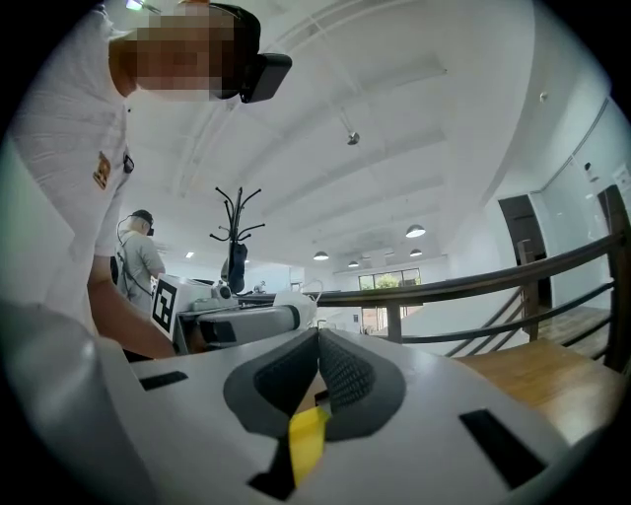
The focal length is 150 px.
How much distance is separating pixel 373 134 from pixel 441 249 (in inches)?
269.41

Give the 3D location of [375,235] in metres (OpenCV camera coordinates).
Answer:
(2.917, -0.863, 7.041)

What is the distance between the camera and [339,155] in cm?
344.6

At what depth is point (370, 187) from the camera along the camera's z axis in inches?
179.51

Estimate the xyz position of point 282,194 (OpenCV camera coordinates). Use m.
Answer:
(-1.155, -1.990, 4.856)

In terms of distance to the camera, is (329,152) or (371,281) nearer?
(329,152)

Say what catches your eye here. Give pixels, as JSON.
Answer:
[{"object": "yellow box", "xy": [307, 439]}]

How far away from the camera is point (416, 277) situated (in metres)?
6.720

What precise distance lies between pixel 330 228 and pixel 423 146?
4826mm

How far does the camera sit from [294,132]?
2.762m

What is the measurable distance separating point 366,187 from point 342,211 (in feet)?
4.554

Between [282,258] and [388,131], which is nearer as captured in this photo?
[388,131]

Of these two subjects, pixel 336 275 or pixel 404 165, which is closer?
pixel 404 165

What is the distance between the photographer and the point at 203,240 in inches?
249.96

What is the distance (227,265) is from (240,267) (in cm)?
14.1

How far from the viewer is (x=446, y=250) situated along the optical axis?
6.249m

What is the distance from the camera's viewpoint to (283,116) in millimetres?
2371

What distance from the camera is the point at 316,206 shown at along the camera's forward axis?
18.229 ft
